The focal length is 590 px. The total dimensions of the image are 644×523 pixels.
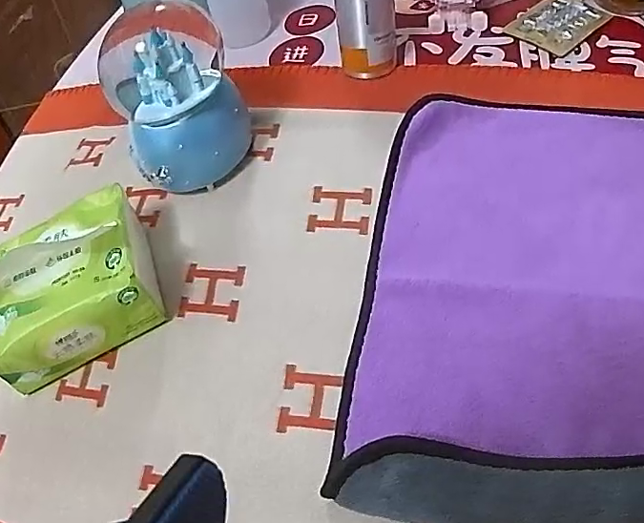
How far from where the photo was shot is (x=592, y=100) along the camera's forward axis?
467 mm

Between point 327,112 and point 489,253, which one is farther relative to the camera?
point 327,112

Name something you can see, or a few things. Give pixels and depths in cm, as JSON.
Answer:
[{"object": "green tissue pack", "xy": [63, 289], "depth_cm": 36.2}, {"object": "can", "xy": [365, 14], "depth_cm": 47.5}, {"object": "purple towel", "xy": [569, 284], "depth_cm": 36.0}, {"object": "blue snow globe", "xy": [177, 108], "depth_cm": 42.3}]

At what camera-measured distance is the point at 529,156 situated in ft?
1.407

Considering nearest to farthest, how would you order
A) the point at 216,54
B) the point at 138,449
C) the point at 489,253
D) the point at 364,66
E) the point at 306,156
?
the point at 138,449
the point at 489,253
the point at 216,54
the point at 306,156
the point at 364,66

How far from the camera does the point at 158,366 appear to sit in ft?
1.268

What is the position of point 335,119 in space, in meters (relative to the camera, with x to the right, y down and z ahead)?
(0.009, -0.121, 0.497)

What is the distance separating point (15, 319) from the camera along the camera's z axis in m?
0.356

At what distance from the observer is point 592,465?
0.287m

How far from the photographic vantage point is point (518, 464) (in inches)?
11.63

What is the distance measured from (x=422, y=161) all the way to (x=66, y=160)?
34.9cm

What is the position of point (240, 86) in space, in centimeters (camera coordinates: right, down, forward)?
(-8.4, -16.8, 55.3)

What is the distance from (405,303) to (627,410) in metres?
0.155

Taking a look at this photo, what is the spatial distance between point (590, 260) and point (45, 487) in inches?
15.94

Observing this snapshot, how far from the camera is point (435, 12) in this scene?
586 millimetres

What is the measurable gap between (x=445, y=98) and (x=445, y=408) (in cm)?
25.9

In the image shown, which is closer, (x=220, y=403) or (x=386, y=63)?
(x=220, y=403)

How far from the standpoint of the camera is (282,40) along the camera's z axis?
594 mm
